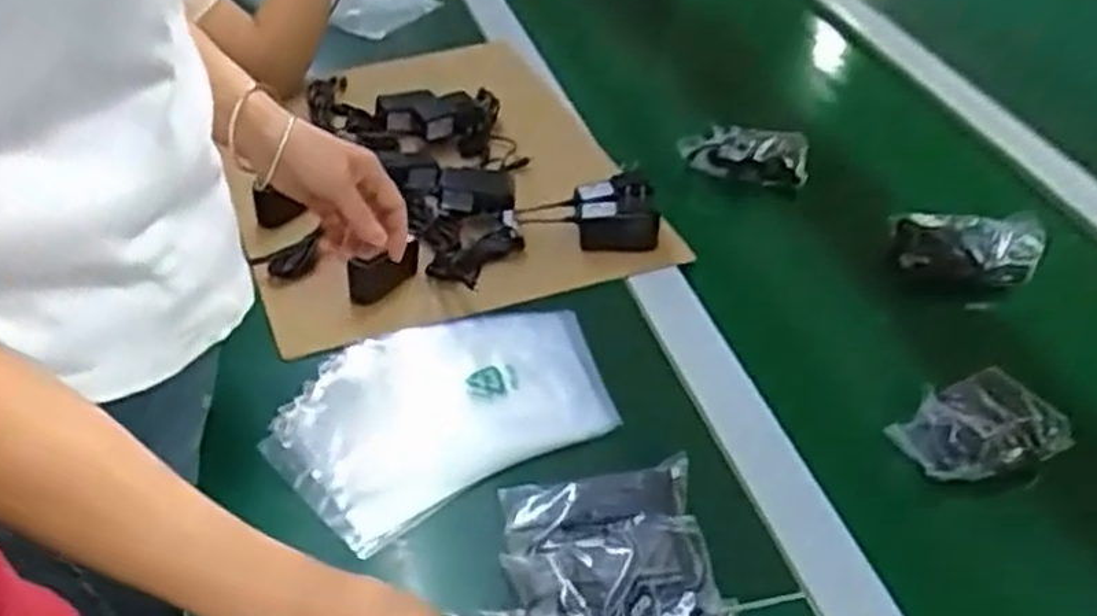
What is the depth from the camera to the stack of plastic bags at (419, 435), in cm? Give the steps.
Edge pixels: (291, 488), (583, 335)
Real size parallel to the image plane ≈ 26.7 cm
Size in pixels = √((583 - 291)² + (488 - 335)²) = 330 px
Focal length ≈ 940 px
Depth = focal length · real size / size in pixels = 940 · 26.7 / 330 = 76.1 cm
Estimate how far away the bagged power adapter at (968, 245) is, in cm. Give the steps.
Edge pixels: (890, 249), (1045, 251)
Real size parallel to the image plane ≈ 14.0 cm
Size in pixels = √((1045 - 890)² + (251 - 249)²) = 155 px
Depth = focal length · real size / size in pixels = 940 · 14.0 / 155 = 84.9 cm
